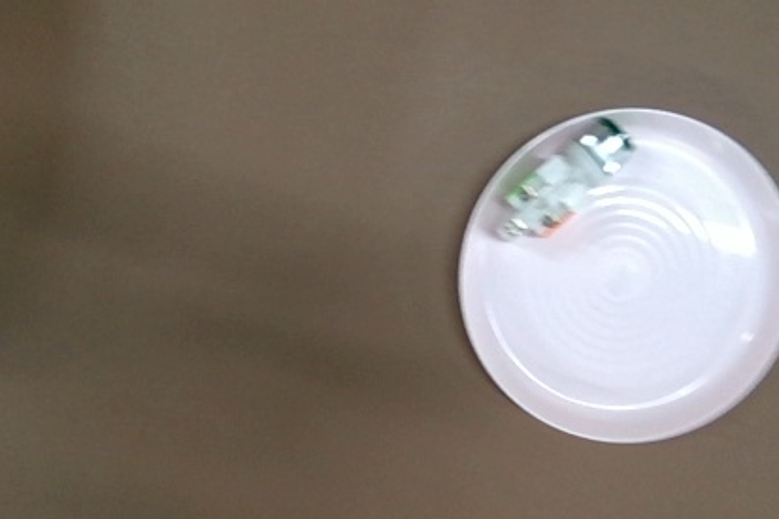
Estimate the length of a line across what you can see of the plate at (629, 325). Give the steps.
True size ≈ 18.7 cm
Edge pixels: (629, 108), (629, 442)
Size in the image = 442 − 108 = 334 px
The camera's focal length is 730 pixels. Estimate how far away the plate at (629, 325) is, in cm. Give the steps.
Distance = focal length × true size ÷ size in the image = 730 × 18.7 ÷ 334 = 40.9 cm
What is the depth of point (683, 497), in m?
0.434
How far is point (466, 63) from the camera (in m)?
0.405
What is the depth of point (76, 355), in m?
0.432
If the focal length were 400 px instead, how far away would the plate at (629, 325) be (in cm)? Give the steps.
Distance = focal length × true size ÷ size in the image = 400 × 18.7 ÷ 334 = 22.4 cm
